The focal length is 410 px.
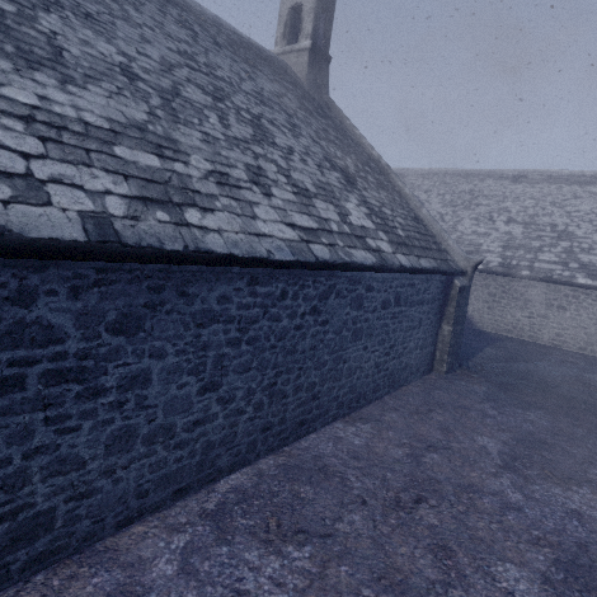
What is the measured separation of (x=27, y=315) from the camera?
3.17m

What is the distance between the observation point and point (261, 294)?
5242 millimetres

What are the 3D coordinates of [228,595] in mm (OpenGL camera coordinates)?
(-614, -2542, -3810)

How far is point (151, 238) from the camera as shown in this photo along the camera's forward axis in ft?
12.2

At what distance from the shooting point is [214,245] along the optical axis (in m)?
4.29

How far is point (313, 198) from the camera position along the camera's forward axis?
714 cm

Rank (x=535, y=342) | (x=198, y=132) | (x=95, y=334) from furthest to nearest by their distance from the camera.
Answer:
(x=535, y=342), (x=198, y=132), (x=95, y=334)

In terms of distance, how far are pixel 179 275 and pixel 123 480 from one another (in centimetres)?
210

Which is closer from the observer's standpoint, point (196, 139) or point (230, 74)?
point (196, 139)

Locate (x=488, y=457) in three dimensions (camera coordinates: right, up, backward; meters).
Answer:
(3.13, -2.58, -6.99)

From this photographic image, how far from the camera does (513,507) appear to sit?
18.8 feet

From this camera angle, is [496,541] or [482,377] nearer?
[496,541]

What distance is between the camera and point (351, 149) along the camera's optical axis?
1165 cm

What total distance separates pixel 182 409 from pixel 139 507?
3.35 ft

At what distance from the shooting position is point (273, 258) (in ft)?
16.4

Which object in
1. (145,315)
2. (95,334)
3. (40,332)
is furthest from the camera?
(145,315)

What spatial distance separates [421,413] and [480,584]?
420 centimetres

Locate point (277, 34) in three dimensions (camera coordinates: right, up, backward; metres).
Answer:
(-0.77, 9.60, -13.85)

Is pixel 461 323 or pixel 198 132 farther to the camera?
pixel 461 323

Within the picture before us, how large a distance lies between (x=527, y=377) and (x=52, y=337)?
41.6 ft

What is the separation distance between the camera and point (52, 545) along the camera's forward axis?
3797 mm

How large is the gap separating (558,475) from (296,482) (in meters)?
4.32

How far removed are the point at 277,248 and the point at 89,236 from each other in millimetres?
2398
